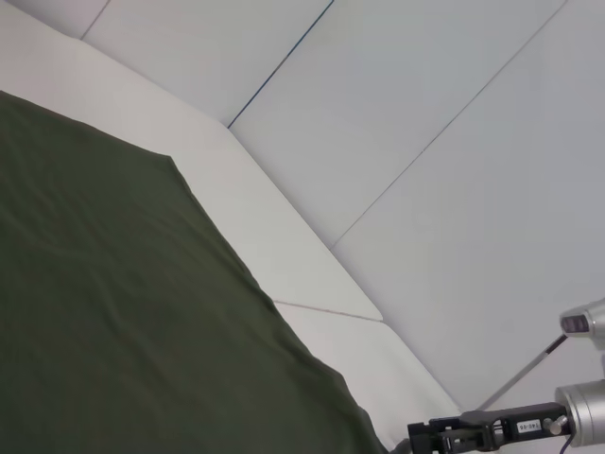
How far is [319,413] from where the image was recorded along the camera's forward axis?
20.89 inches

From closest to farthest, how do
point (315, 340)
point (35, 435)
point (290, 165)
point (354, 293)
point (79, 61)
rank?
point (35, 435), point (315, 340), point (79, 61), point (354, 293), point (290, 165)

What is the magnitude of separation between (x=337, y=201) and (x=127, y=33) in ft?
1.571

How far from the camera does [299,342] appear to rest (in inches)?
24.60

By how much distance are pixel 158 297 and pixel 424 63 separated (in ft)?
2.477

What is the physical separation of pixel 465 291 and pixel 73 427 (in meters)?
0.743

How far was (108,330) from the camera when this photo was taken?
16.38 inches

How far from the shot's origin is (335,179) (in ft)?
3.680

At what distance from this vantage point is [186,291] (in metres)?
0.543

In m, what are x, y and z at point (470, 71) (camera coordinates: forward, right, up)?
(1.012, 0.304, 0.278)

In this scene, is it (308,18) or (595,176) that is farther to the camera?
(308,18)

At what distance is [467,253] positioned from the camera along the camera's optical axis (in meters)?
0.960

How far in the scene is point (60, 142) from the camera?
0.595m

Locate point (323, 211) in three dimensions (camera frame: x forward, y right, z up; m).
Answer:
(1.122, 0.054, 0.038)

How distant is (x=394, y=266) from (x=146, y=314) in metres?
0.631

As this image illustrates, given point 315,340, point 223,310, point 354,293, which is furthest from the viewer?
point 354,293

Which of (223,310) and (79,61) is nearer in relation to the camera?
(223,310)

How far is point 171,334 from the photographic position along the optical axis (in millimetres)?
471

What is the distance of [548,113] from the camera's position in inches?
36.71

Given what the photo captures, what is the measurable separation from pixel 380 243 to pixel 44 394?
0.778 m

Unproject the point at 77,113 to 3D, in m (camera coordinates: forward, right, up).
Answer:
(0.702, -0.263, 0.141)

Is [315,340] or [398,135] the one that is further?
[398,135]

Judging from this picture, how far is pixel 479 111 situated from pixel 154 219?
62.9cm
